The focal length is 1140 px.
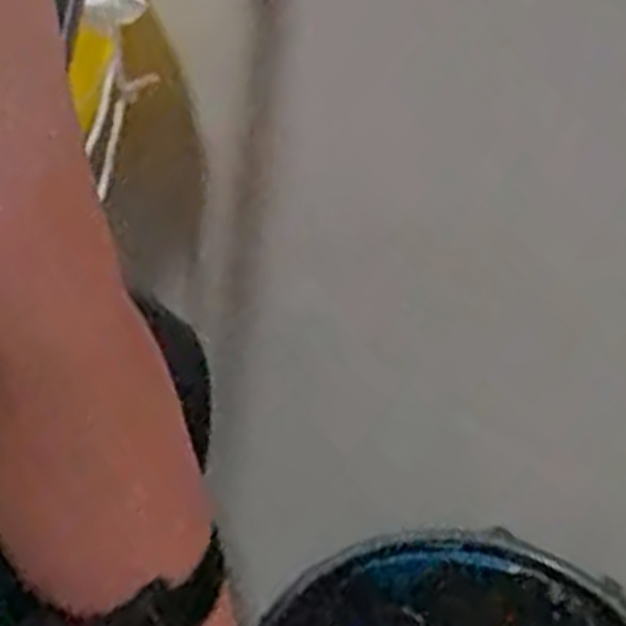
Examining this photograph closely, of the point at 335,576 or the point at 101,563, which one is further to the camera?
the point at 335,576

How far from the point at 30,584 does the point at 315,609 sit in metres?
0.437

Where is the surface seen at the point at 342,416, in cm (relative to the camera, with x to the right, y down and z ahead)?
(2.4, 8.5, 95.9)

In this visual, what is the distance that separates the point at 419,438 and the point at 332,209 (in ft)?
0.636

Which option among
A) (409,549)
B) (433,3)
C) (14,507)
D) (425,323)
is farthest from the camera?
(425,323)

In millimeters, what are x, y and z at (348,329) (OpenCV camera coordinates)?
(29, 13, 947)

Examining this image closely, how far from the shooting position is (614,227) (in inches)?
26.71

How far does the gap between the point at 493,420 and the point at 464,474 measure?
0.200ft

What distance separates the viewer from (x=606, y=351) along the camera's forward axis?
29.58 inches

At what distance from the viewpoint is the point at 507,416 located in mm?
854

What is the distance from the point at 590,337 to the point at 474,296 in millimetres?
107

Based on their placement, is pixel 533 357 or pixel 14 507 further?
pixel 533 357

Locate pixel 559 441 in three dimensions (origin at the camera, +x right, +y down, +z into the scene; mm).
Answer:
(175, 91, 823)

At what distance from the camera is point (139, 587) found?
425mm

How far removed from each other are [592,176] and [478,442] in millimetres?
278

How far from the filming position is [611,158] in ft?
2.083

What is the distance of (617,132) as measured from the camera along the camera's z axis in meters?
0.618

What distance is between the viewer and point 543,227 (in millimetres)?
744

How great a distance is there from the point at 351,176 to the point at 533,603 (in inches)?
13.19

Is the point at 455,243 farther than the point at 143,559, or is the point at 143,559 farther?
the point at 455,243

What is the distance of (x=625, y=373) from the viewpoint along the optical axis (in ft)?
2.459

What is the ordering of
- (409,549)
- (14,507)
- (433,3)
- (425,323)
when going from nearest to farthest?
(14,507) < (433,3) < (409,549) < (425,323)

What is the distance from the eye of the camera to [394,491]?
0.950 metres
